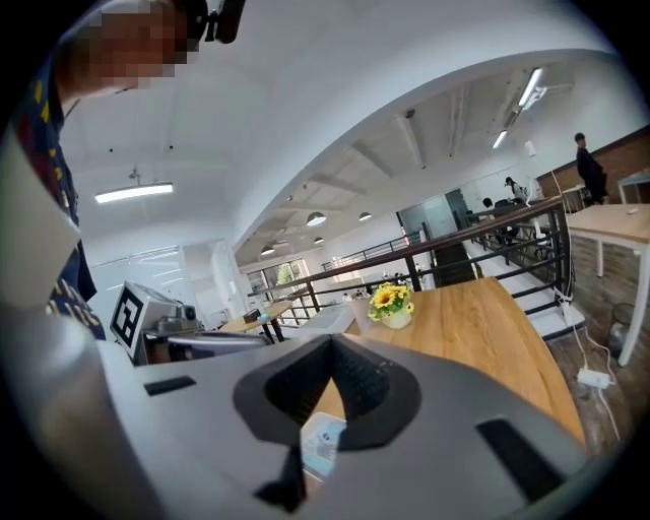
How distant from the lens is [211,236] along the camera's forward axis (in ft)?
9.192

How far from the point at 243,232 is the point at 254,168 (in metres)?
1.173

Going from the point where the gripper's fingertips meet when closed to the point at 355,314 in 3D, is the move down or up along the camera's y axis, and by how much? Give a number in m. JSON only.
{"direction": "down", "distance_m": 0.283}

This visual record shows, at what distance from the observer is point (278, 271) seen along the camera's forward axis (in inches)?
229.41

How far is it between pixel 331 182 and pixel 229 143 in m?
3.060

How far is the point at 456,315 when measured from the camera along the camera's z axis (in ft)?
1.511

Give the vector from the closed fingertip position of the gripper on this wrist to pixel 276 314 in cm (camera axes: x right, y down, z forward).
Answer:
(-53.5, 55.1, 140.3)

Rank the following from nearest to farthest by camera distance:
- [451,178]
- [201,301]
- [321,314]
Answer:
[321,314]
[201,301]
[451,178]

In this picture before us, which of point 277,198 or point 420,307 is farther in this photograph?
point 277,198

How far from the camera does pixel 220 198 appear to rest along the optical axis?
3012 millimetres

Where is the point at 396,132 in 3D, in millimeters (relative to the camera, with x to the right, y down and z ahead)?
(1730, -3158, 3064)

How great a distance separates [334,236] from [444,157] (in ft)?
16.890

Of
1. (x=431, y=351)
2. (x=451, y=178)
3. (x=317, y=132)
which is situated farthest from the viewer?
(x=451, y=178)

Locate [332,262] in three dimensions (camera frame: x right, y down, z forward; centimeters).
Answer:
(17.9, 23.3, 634.6)

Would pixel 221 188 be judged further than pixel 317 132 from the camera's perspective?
Yes

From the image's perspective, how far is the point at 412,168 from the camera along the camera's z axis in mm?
4675

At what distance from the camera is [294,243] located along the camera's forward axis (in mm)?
6009

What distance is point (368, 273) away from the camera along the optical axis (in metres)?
5.734

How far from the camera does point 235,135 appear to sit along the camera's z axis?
195.3cm

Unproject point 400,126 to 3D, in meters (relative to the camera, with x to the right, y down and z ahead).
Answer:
(1.750, -3.164, 2.837)

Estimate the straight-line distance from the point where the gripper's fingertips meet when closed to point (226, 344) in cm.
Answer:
9.1

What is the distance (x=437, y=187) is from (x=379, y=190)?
2.147 metres

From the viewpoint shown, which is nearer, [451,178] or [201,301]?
[201,301]

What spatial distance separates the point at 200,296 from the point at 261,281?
301.8 cm

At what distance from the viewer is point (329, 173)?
4.250 metres

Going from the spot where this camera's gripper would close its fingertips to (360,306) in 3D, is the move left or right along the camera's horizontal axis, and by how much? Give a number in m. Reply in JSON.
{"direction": "right", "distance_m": 0.214}

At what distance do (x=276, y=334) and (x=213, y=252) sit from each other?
2.550m
